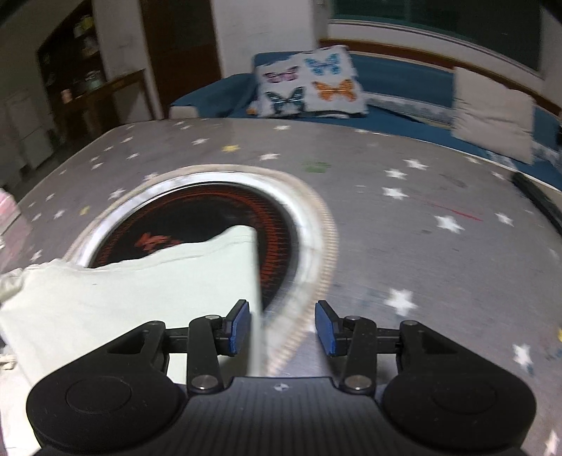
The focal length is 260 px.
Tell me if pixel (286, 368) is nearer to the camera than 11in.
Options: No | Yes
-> Yes
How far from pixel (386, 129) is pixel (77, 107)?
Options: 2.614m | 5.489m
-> 2.614m
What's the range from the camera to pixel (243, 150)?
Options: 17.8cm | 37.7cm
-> 37.7cm
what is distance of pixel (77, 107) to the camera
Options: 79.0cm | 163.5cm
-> 163.5cm
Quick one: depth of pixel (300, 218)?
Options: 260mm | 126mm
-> 260mm
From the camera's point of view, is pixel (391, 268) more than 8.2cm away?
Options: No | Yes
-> Yes
